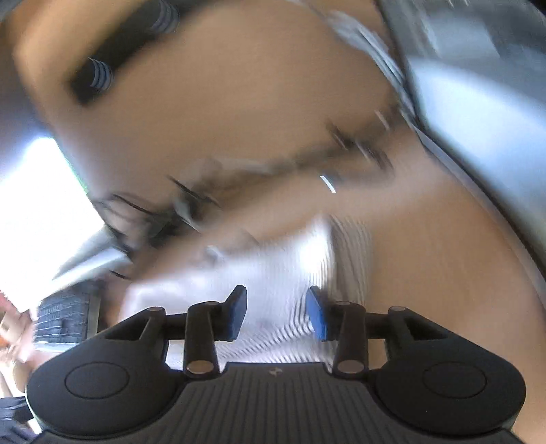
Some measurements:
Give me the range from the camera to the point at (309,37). 26.5 cm
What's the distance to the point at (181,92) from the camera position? 32.6 cm
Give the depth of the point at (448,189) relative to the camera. 22.5 cm
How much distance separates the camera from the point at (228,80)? 31.4 cm
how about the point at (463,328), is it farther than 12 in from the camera No
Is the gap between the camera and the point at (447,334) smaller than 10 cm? Yes
